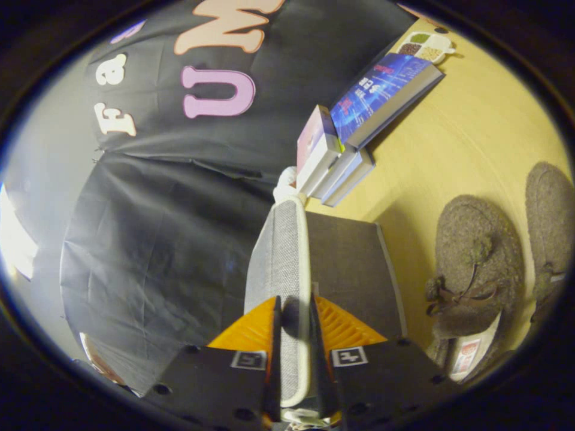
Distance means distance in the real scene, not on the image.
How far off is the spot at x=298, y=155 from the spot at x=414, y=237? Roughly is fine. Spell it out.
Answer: thirty-nine centimetres
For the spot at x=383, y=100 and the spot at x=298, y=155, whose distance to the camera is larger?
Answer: the spot at x=298, y=155
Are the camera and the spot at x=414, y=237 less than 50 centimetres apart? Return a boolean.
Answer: true
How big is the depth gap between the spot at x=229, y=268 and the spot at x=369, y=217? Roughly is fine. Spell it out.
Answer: fifty-one centimetres
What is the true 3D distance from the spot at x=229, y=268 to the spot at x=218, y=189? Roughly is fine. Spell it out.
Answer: forty-six centimetres
